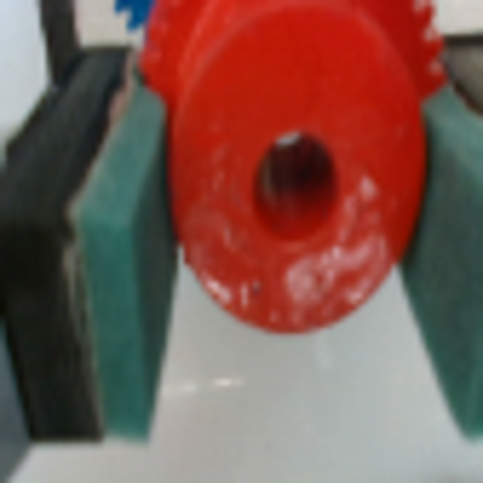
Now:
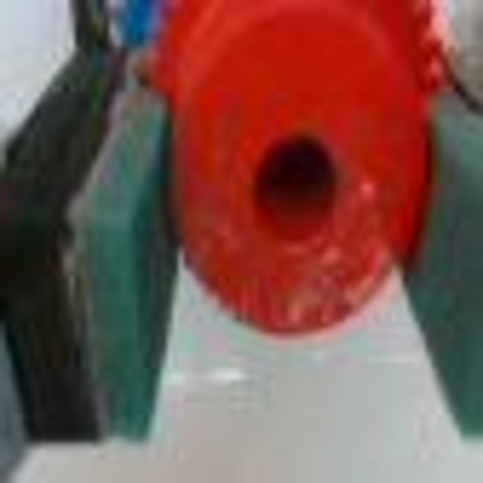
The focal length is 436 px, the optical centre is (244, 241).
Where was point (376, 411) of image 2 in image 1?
[369, 436]
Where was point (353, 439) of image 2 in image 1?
[346, 465]
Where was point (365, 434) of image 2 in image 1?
[358, 459]
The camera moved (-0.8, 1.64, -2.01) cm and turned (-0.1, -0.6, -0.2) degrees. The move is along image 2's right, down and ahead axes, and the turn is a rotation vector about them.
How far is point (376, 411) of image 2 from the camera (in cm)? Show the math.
In image 1: (369, 436)
Lens distortion: too large to triangulate
Estimated depth ≈ 38.1 cm
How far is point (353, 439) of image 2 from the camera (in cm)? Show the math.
In image 1: (346, 465)
Lens distortion: too large to triangulate
Estimated depth ≈ 39.0 cm
